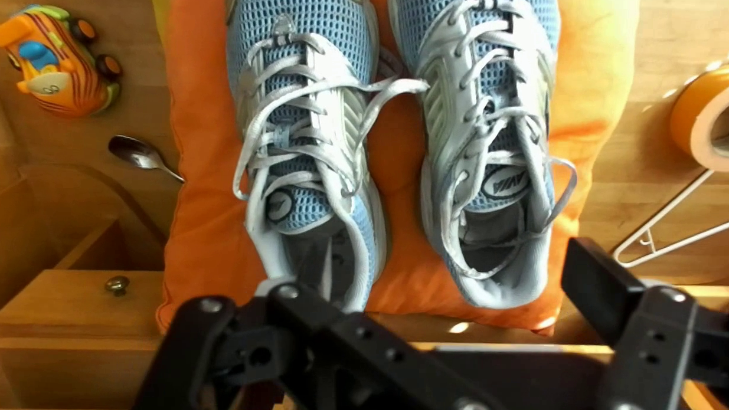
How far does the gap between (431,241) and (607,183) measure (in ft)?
1.251

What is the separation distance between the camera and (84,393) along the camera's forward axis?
0.425m

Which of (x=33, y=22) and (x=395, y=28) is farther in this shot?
(x=33, y=22)

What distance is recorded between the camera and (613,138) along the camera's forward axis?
55.8 cm

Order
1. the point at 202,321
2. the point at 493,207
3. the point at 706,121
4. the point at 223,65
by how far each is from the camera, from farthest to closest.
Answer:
the point at 706,121 → the point at 223,65 → the point at 493,207 → the point at 202,321

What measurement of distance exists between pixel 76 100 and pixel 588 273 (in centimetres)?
53.7

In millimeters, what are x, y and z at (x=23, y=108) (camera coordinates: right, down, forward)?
(-419, -118, 531)

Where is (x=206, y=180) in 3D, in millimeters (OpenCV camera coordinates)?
(-127, -20, 350)

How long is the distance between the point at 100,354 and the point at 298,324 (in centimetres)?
38.9

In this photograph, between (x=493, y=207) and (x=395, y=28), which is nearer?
(x=493, y=207)

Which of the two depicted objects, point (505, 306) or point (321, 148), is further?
point (505, 306)

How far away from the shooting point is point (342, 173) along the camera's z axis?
23.5 centimetres

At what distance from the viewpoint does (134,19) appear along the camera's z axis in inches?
19.07

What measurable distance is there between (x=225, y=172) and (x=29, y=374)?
0.945ft

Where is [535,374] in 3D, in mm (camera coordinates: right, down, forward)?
(35, 35, 89)

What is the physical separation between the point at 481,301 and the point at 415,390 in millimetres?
207

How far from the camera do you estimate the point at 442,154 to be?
0.244 m

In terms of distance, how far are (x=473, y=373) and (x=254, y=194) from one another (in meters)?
0.174

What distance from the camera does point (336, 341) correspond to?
8.9cm

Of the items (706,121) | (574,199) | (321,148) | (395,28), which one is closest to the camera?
(321,148)

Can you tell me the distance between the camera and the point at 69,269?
0.495 metres

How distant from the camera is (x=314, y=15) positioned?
244mm

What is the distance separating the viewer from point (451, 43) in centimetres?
23.1
